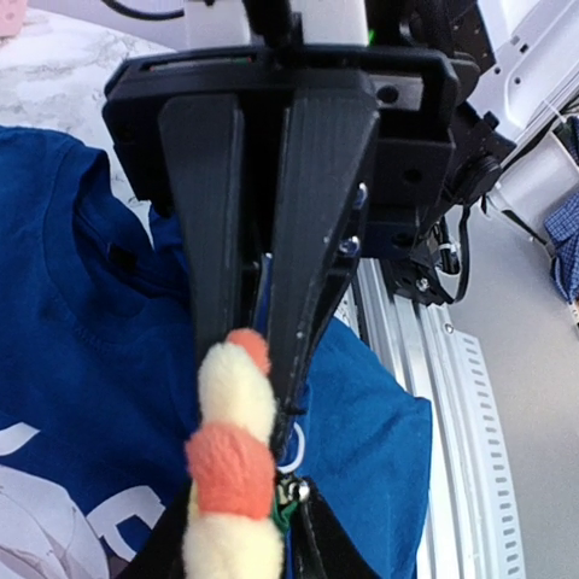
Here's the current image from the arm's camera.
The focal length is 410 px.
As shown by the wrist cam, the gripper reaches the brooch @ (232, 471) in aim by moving up.
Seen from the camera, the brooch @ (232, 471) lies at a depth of 4.7 centimetres.
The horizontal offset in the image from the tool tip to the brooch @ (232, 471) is 0.2 centimetres left.
